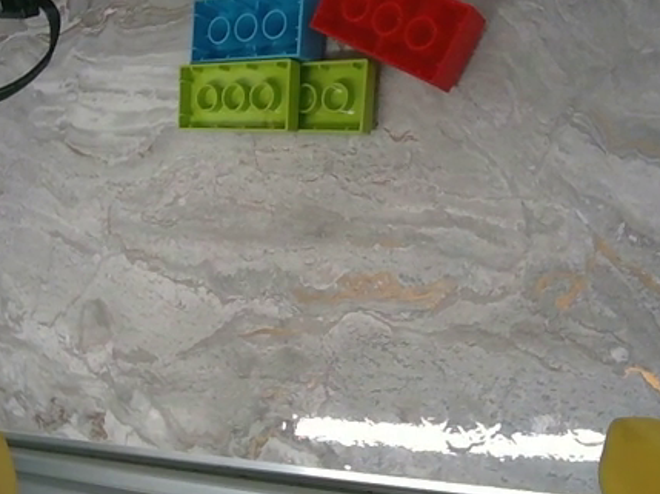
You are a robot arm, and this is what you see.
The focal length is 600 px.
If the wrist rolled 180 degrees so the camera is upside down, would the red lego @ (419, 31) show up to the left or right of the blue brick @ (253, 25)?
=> left
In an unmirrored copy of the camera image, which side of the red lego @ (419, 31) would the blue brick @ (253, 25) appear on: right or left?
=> left
